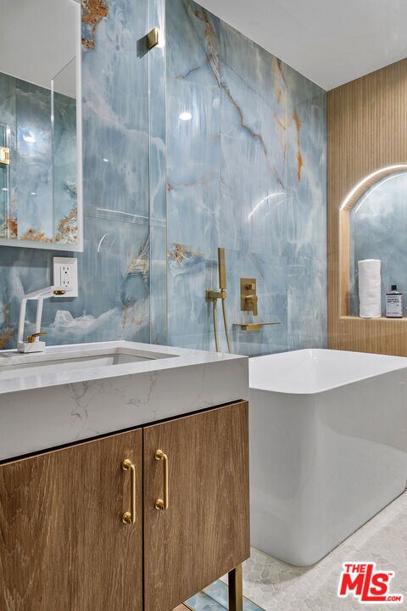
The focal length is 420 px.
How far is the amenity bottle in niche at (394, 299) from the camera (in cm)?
148.3
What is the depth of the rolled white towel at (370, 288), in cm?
153.1
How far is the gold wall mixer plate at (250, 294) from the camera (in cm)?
206.1
